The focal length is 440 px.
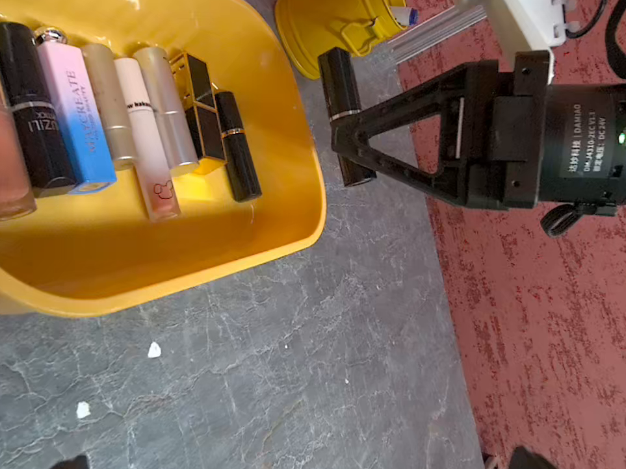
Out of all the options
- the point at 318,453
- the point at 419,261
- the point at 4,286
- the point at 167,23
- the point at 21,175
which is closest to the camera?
the point at 4,286

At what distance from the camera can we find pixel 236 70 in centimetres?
33.2

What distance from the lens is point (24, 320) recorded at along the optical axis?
19.5 centimetres

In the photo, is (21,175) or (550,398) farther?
(550,398)

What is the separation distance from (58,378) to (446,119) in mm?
223

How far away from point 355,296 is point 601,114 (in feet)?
1.009

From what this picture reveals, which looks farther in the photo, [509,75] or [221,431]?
[221,431]

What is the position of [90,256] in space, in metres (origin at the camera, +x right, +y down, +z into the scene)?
(-0.117, 0.011, 0.225)

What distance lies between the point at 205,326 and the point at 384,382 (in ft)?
0.871

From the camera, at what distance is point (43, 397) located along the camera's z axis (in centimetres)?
19.5

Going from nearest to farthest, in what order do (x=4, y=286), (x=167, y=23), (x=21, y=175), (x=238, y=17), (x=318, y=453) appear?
(x=4, y=286), (x=21, y=175), (x=167, y=23), (x=238, y=17), (x=318, y=453)

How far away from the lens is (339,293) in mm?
448

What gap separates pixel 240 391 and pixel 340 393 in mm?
134

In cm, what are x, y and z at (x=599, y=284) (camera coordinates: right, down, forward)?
(44.9, 7.4, 70.5)

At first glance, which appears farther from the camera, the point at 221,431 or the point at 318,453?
the point at 318,453

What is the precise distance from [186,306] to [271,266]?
0.328ft

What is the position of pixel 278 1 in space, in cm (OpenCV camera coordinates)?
(-3.9, -24.1, 48.2)

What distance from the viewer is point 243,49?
1.053ft

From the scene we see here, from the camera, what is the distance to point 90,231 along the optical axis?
0.229 m

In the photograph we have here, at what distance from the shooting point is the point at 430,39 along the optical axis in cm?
87.0

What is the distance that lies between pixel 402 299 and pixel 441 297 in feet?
0.560

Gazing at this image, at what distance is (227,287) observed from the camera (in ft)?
1.023

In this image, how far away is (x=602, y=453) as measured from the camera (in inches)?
26.96
